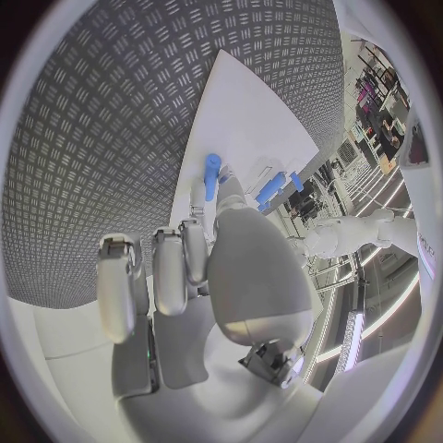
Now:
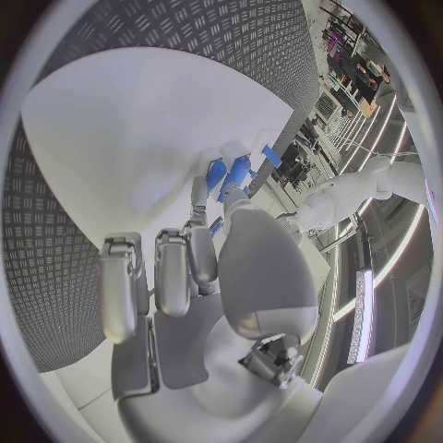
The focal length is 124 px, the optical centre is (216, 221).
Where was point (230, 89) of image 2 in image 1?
[289, 126]
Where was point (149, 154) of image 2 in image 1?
[242, 143]
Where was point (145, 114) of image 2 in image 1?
[253, 120]
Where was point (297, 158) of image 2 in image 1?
[311, 194]
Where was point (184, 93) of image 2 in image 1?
[271, 119]
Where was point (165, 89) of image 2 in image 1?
[266, 113]
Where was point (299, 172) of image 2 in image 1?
[310, 208]
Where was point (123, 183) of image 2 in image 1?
[222, 151]
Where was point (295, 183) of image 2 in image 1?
[305, 218]
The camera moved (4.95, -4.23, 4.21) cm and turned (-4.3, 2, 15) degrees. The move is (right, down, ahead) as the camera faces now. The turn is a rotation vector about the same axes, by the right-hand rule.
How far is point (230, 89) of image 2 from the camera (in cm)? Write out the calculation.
Match in image 1: (289, 126)
Lens distortion: too large to triangulate
Depth ≈ 8.2 cm
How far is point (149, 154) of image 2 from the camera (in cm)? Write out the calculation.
Match in image 1: (242, 143)
Lens distortion: too large to triangulate
Depth ≈ 7.3 cm
